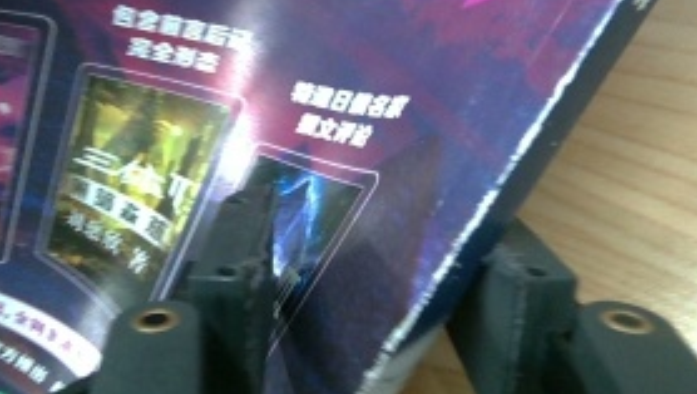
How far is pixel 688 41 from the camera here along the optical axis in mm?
141

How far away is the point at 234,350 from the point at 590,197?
0.097 m

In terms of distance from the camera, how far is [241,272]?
73mm

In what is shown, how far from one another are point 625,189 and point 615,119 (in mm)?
20

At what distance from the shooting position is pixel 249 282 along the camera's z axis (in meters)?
0.073

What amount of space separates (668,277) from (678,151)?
0.031 metres

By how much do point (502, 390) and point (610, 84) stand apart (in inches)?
4.04

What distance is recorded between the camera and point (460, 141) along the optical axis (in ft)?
0.339

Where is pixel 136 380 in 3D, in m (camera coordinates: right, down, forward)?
(-0.024, 0.020, 0.059)

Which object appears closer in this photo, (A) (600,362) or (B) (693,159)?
(A) (600,362)

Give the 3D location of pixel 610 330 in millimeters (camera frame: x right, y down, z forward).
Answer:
(31, 16, 66)

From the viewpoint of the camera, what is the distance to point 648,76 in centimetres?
14.2

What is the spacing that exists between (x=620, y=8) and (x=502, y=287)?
40 mm

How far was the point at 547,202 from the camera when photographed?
0.454ft

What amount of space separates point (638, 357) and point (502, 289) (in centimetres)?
1.7

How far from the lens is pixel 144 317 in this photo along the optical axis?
0.071m

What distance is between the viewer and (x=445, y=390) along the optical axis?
131mm

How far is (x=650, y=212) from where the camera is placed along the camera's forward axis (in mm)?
125

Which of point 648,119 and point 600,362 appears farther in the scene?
point 648,119

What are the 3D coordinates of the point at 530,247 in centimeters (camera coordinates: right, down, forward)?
(2.6, 0.7, 7.9)
